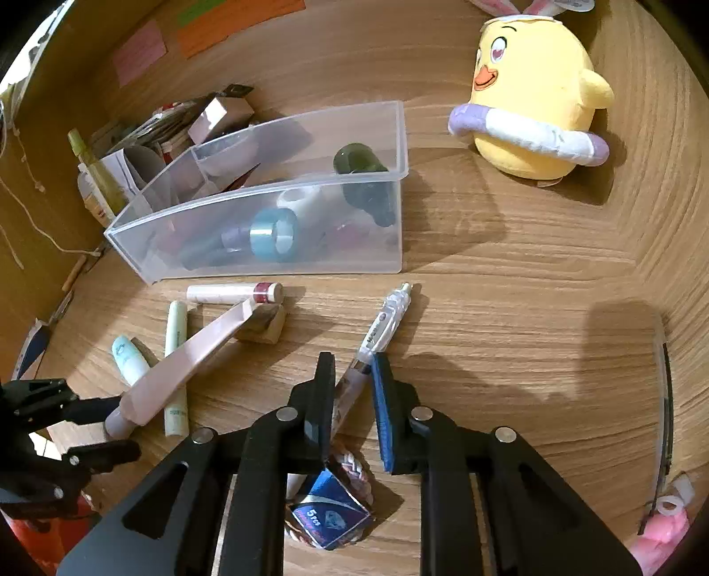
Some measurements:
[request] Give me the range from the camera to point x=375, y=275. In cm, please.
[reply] 18.0
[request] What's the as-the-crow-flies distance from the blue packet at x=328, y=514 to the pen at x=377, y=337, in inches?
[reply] 3.5
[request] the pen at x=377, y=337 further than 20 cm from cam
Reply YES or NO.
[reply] NO.
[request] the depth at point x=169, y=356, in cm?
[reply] 13.4
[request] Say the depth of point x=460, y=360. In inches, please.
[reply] 5.2
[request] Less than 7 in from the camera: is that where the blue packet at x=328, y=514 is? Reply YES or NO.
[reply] YES.
